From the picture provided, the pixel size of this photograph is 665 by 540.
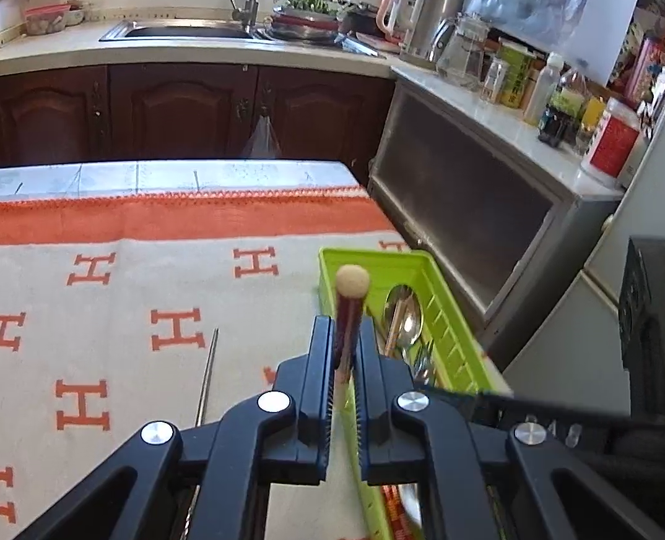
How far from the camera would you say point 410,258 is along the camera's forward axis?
0.391 metres

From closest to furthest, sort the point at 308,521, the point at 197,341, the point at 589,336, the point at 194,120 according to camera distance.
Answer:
the point at 308,521
the point at 197,341
the point at 589,336
the point at 194,120

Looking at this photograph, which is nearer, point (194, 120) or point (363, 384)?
point (363, 384)

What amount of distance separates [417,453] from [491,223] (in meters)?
0.723

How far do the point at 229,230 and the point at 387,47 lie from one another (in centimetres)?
101.7

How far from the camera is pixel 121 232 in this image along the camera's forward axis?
14.99 inches

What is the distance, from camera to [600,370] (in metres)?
0.507

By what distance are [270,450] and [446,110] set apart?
0.837 m

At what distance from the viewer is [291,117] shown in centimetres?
94.7

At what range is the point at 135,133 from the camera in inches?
31.49

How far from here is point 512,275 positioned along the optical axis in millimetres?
667

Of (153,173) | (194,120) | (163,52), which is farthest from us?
(194,120)

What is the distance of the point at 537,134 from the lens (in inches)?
28.36

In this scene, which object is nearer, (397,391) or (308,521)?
(397,391)

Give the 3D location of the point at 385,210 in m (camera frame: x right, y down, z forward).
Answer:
(0.152, -0.172, 1.077)

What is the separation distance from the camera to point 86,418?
22.6cm

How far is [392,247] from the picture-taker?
469 millimetres

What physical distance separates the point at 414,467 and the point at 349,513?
20.1 centimetres

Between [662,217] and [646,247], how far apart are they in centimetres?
44.1

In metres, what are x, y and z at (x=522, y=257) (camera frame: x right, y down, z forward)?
(0.352, -0.016, 0.643)

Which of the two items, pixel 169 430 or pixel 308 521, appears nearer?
pixel 169 430

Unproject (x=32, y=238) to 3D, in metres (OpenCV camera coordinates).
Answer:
(-0.341, -0.023, 0.333)

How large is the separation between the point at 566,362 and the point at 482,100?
663 mm
